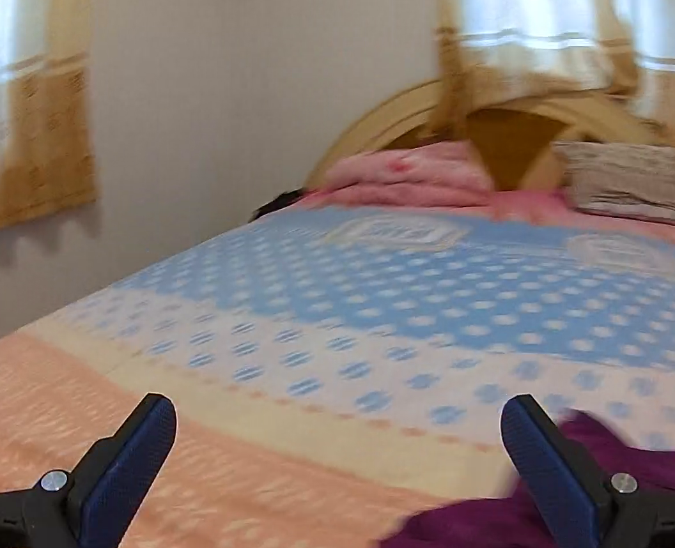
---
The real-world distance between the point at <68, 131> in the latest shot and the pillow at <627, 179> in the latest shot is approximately 2096 mm.
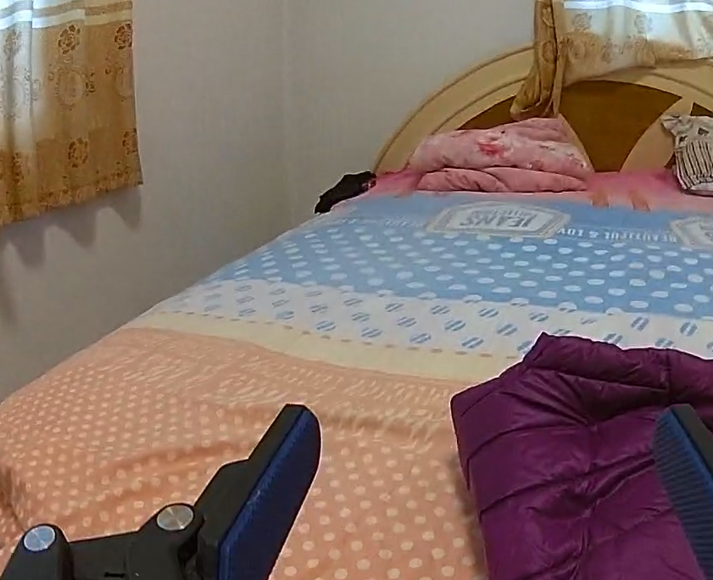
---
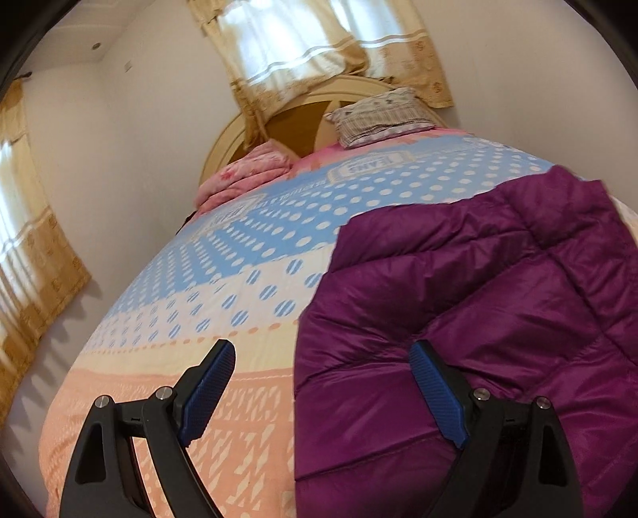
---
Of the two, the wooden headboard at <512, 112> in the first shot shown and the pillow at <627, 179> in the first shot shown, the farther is the wooden headboard.
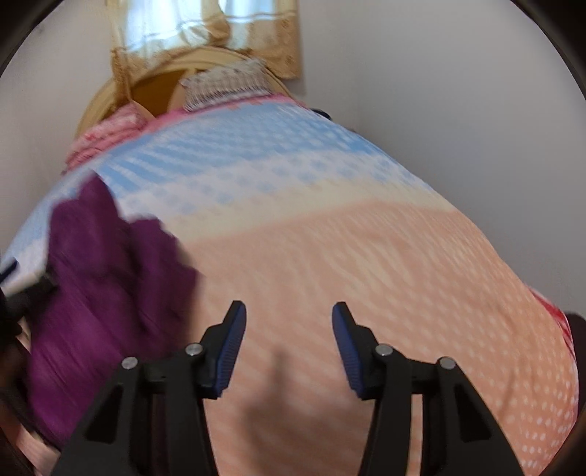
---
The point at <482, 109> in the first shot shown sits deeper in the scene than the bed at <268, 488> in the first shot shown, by 1220 mm.
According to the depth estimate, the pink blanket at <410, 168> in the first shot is 1279 mm from the camera.
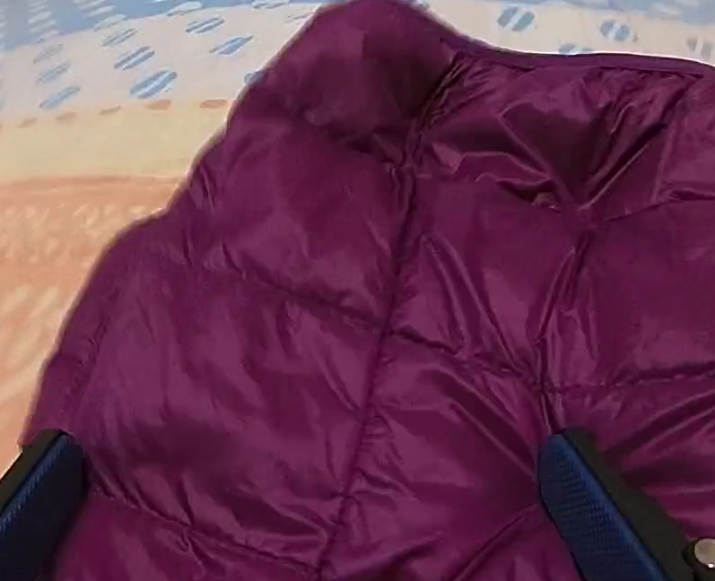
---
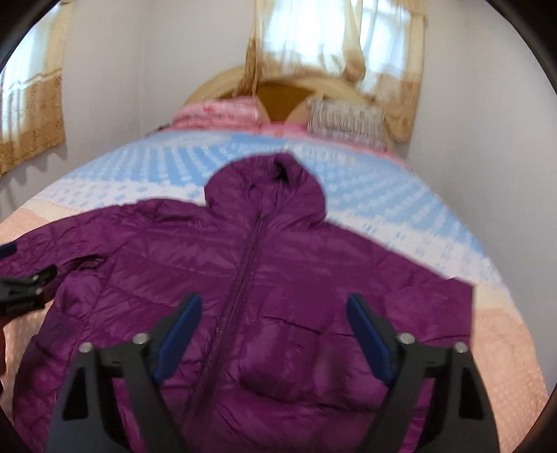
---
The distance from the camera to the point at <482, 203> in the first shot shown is 1252 mm.
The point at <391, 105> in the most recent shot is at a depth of 1250 mm.
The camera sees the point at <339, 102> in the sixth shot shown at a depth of 1280 mm.
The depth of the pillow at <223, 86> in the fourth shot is 1104 mm.
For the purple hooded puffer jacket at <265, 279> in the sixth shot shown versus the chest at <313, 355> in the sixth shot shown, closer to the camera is the chest.
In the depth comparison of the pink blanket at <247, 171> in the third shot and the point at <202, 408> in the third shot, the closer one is the point at <202, 408> in the third shot.
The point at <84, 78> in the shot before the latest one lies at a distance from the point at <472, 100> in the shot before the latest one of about 286 mm.
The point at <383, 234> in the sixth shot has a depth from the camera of 381 mm.
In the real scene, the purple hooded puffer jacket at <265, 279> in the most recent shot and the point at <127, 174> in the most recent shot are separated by 551 mm, point to point.
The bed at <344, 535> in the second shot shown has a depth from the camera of 386 mm.
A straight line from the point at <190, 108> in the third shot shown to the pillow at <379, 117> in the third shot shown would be 1358 mm long.
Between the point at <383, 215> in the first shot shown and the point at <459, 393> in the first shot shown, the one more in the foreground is the point at <459, 393> in the first shot shown.
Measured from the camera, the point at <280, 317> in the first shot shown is 552 mm away.
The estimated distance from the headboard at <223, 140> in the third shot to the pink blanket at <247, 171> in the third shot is 591 mm.
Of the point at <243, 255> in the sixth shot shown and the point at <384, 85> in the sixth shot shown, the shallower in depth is the point at <243, 255> in the sixth shot shown.
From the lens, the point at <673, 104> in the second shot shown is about 1584 mm away.
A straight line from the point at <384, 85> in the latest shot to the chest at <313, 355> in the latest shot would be 1855 mm long.
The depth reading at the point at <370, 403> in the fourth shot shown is 134 mm.
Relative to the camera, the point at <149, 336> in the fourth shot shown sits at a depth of 154 mm.
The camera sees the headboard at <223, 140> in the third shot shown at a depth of 1461 mm.
